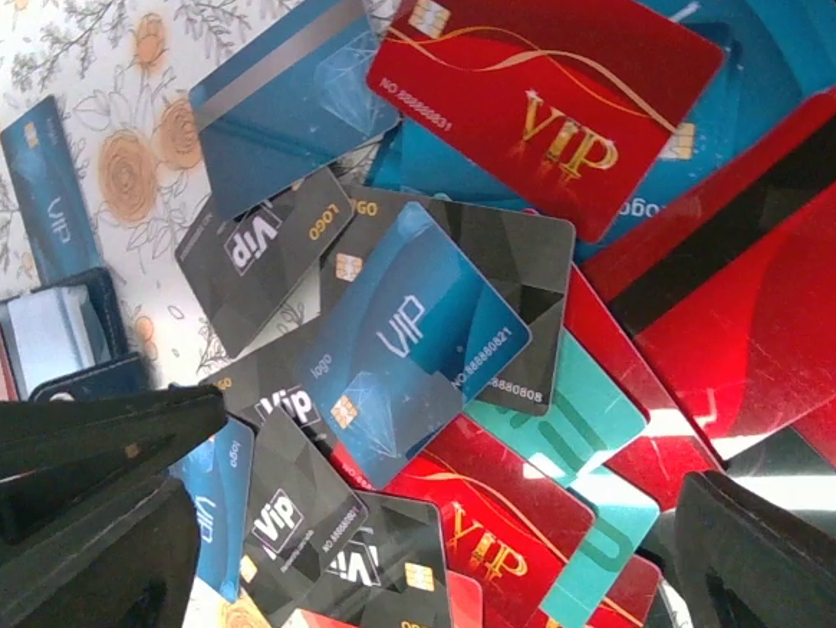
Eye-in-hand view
**Question:** One person says the blue card at pixel (420, 336) is left of the teal credit card at pixel (568, 440) in the camera view; another says right. Which word did the mistaken person use: left or right?
**Answer:** right

**Question:** Is the red VIP card at pixel (559, 99) closer to the right or left edge of the photo?
**Answer:** right

**Question:** Is it wrong to say that the teal credit card at pixel (568, 440) sits right of the blue card at pixel (420, 336) from the camera's point of view?
**Answer:** no

**Question:** Rotating the picture 90 degrees counterclockwise, which would sit farther left, the red VIP card at pixel (559, 99) or the teal credit card at pixel (568, 440)?
**Answer:** the red VIP card

**Question:** Trimming the image from the bottom edge upward, which of the blue card at pixel (420, 336) or the red VIP card at pixel (559, 99) stays visible longer?
**Answer:** the red VIP card

